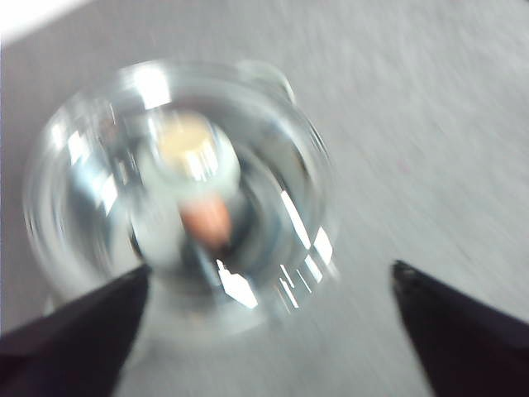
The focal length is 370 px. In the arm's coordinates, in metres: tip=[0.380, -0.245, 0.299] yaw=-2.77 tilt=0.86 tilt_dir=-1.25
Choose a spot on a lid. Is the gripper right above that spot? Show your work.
Lid: pixel (273, 165)
Spot straight below the gripper: (254, 360)
Error right in the image: about 0.016 m
Error up in the image: about 0.177 m
Image right, in the arm's axes = (cos(yaw), sin(yaw)) = (cos(-2.77), sin(-2.77)) = (-0.932, -0.363)
Image up, in the arm's axes = (-sin(yaw), cos(yaw)) = (0.363, -0.932)
Move = error right * image right + error up * image up = 0.016 * (-0.932, -0.363) + 0.177 * (0.363, -0.932) = (0.049, -0.171) m
New position = tip + move = (0.380, -0.245) + (0.049, -0.171) = (0.429, -0.416) m
Length of the move = sqrt(0.049^2 + (-0.171)^2) = 0.178 m
Lined up (within 0.02 m)? 0.178 >= 0.02, so no
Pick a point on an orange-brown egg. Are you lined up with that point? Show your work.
Orange-brown egg: pixel (207, 222)
Spot straight below the gripper: (254, 360)
Error right in the image: about -0.048 m
Error up in the image: about 0.114 m
Image right, in the arm's axes = (cos(yaw), sin(yaw)) = (cos(-2.77), sin(-2.77)) = (-0.932, -0.363)
Image up, in the arm's axes = (-sin(yaw), cos(yaw)) = (0.363, -0.932)
Move = error right * image right + error up * image up = -0.048 * (-0.932, -0.363) + 0.114 * (0.363, -0.932) = (0.086, -0.089) m
New position = tip + move = (0.380, -0.245) + (0.086, -0.089) = (0.466, -0.334) m
Length of the move = sqrt(0.086^2 + (-0.089)^2) = 0.124 m
Lined up (within 0.02 m)? 0.124 >= 0.02, so no
